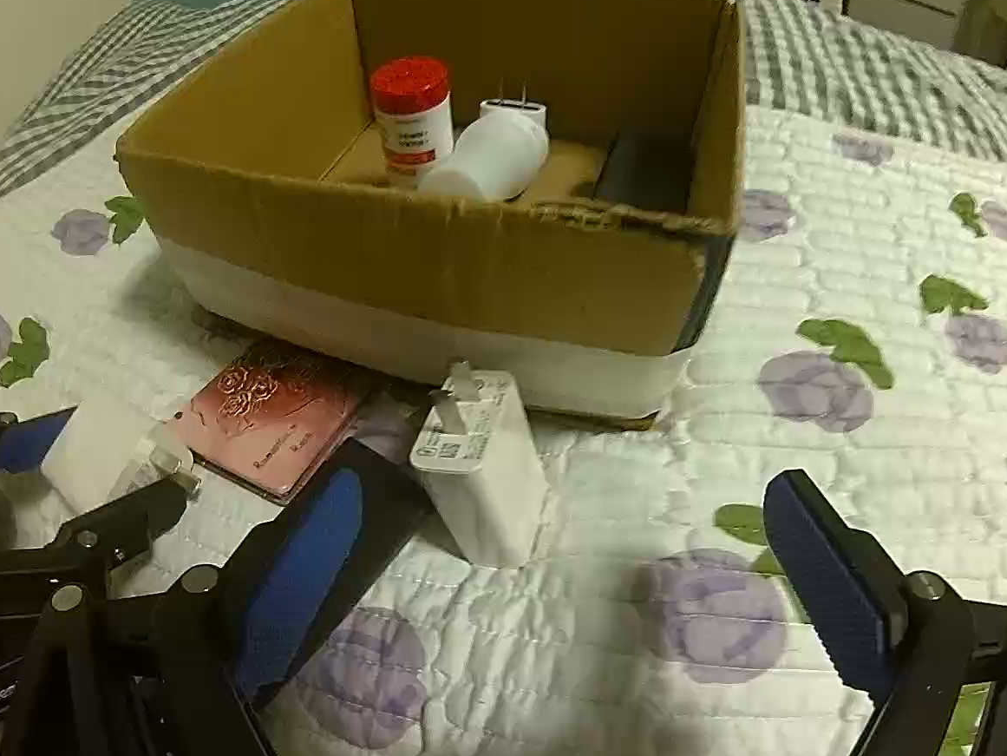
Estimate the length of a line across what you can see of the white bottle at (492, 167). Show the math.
Actual span ≈ 3.9 cm
Endpoints: (459, 139), (520, 192)
Span in pixels = sqrt((520 - 459)^2 + (192 - 139)^2) = 81 px
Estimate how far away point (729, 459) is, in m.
0.182
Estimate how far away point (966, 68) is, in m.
0.407
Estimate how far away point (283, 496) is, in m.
0.157
